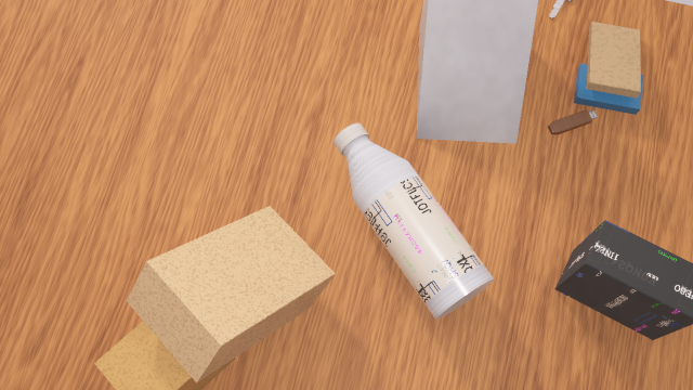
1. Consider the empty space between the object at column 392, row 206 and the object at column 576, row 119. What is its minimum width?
Roughly 13.9 centimeters.
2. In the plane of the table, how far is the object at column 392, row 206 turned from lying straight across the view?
Roughly 57°.
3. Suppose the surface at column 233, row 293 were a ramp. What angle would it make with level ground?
Roughly 41°.
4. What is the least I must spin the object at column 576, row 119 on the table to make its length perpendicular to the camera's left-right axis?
Roughly 70°.
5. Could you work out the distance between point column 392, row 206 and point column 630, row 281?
Roughly 19.4 centimeters.
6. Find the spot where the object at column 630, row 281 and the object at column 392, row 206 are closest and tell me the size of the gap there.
Roughly 5.9 centimeters.
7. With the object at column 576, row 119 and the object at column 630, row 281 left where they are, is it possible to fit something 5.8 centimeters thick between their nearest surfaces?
Yes.
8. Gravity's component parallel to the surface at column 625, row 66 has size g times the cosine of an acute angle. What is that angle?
Roughly 77°.
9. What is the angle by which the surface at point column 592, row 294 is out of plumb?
Roughly 0°.
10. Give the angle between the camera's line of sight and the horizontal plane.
Roughly 70°.
